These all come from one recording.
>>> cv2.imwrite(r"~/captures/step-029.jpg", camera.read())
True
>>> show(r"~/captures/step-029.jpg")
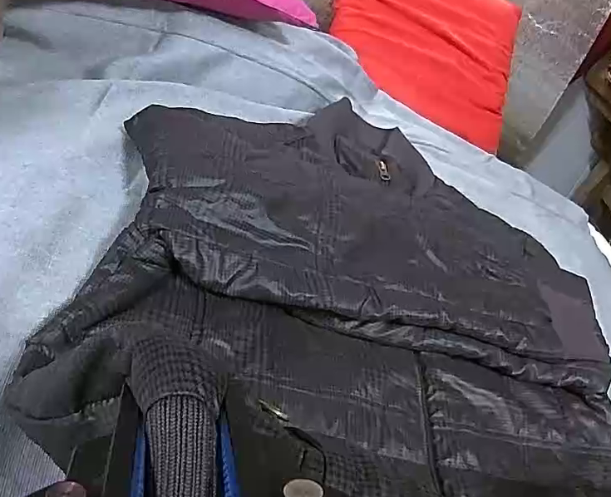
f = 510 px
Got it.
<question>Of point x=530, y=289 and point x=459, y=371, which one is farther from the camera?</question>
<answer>point x=530, y=289</answer>
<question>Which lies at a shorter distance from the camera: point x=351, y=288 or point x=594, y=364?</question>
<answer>point x=351, y=288</answer>
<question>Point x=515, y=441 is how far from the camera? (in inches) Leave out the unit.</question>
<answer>12.8</answer>
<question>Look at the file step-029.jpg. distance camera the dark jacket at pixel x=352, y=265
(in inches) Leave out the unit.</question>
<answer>14.4</answer>
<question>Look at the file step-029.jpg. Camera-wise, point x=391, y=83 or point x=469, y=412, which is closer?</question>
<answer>point x=469, y=412</answer>
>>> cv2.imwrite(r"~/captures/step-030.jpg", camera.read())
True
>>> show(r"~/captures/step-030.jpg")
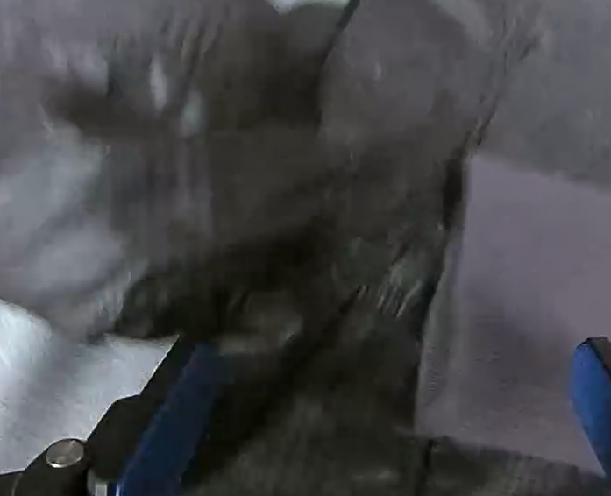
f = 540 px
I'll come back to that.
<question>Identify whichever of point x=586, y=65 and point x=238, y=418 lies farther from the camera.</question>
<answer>point x=586, y=65</answer>
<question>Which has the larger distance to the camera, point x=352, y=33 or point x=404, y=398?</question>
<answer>point x=352, y=33</answer>
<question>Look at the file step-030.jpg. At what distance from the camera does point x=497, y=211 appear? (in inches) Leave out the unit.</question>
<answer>6.4</answer>
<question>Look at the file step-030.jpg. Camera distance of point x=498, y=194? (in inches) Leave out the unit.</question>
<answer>6.5</answer>
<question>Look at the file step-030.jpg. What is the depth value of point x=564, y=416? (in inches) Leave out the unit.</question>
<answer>5.5</answer>
